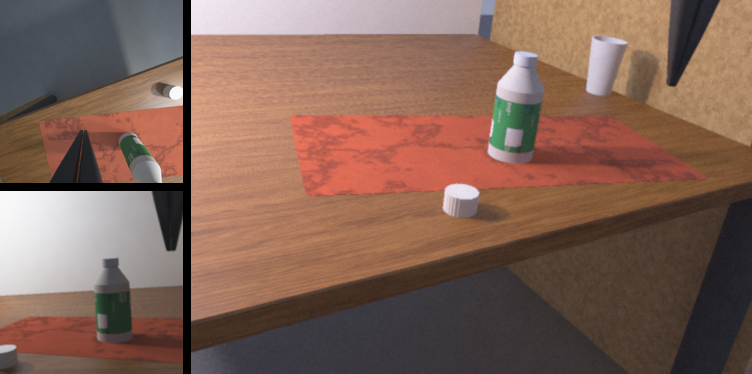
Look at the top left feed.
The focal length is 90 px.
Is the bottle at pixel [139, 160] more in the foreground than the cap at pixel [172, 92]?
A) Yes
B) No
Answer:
A) Yes
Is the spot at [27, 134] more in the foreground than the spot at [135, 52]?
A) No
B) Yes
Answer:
B) Yes
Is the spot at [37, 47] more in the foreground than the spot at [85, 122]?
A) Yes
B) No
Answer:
B) No
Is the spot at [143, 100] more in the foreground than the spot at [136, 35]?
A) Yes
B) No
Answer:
A) Yes
